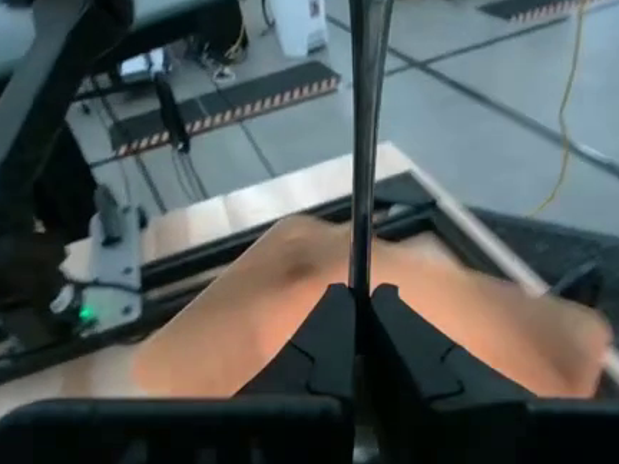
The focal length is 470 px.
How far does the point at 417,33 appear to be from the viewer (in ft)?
10.364

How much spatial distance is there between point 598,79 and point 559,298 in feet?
8.520

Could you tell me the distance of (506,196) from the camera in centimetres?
179.5

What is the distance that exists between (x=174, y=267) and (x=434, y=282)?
0.251 meters

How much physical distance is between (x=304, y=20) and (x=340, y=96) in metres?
0.749

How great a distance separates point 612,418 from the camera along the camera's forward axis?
0.034m

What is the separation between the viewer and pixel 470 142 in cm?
212.5

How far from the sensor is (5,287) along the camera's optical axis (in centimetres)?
34.2

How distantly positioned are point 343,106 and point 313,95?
23.2 cm

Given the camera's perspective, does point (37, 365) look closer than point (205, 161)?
Yes

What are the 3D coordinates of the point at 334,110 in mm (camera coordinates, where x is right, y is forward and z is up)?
(133, 2461, 646)

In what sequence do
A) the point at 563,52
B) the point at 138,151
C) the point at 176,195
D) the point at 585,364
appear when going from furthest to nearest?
1. the point at 563,52
2. the point at 138,151
3. the point at 176,195
4. the point at 585,364

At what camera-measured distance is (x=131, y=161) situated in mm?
2306

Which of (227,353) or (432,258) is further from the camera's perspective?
(432,258)

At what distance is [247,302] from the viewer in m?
0.402

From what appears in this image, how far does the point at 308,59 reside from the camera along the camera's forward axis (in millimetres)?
3039

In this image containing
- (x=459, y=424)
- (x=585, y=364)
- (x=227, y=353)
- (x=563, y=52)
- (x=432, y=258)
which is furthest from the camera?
(x=563, y=52)

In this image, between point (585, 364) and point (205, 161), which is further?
point (205, 161)

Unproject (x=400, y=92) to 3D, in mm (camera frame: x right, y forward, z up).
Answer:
(516, 2614, 793)

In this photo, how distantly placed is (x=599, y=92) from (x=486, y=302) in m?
2.466

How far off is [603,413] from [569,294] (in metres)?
0.376

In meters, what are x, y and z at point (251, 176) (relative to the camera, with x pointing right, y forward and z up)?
(-0.258, 2.060, 0.246)

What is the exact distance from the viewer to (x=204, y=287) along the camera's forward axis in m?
0.444
